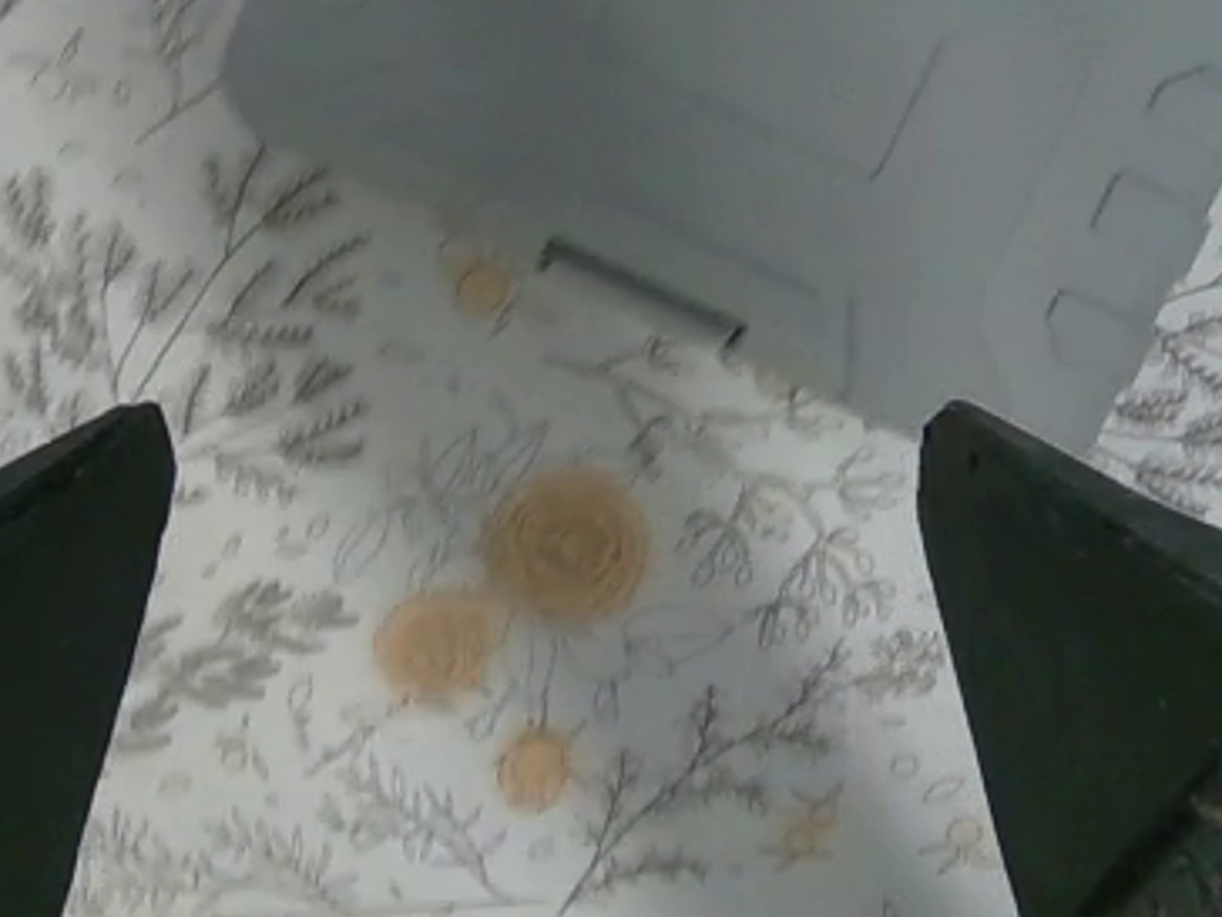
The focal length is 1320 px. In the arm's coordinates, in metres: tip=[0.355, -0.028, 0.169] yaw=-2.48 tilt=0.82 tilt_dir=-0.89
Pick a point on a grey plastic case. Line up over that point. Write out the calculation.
Grey plastic case: pixel (730, 28)
Where the gripper would land: (568, 310)
Offset right in the picture: about 0.033 m
Offset up in the picture: about 0.060 m
Picture right, in the arm's axes = (cos(yaw), sin(yaw)) = (cos(-2.48), sin(-2.48)) = (-0.789, -0.614)
Picture up, in the arm's axes = (-sin(yaw), cos(yaw)) = (0.614, -0.789)
Move = offset right * picture right + offset up * picture up = 0.033 * (-0.789, -0.614) + 0.060 * (0.614, -0.789) = (0.011, -0.068) m
New position = tip + move = (0.355, -0.028) + (0.011, -0.068) = (0.366, -0.096) m
Distance to move = sqrt(0.011^2 + (-0.068)^2) = 0.069 m
Lined up already (within 0.02 m)? 0.069 >= 0.02, so no
